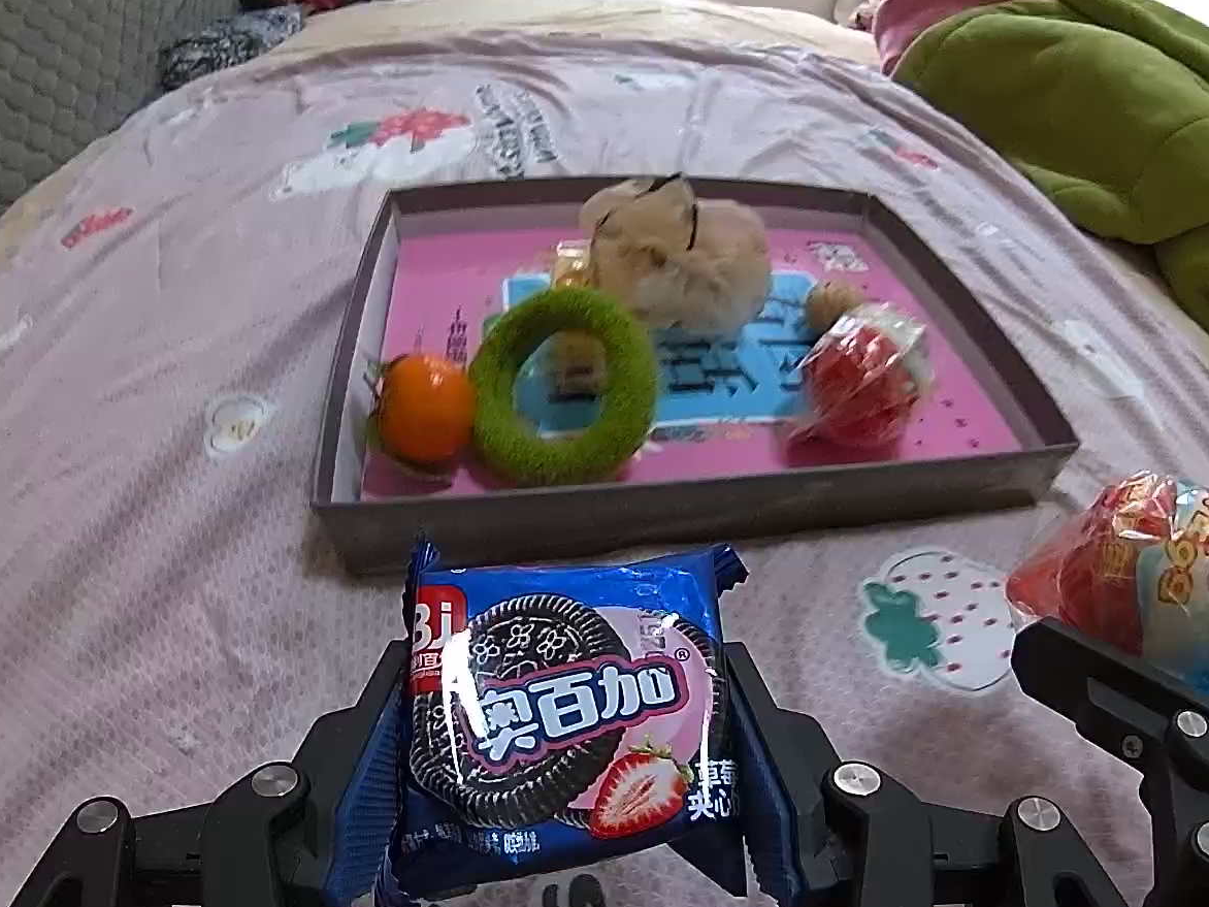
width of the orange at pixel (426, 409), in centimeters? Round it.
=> approximately 3 cm
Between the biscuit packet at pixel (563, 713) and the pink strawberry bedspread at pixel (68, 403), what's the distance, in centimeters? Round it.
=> approximately 30 cm
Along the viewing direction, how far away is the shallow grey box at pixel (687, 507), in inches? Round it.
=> approximately 8 in
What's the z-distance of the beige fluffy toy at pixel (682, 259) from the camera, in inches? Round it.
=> approximately 9 in
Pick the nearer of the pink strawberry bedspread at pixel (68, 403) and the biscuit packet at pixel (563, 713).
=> the biscuit packet
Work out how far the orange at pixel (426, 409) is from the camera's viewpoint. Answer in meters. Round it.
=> approximately 0.21 m
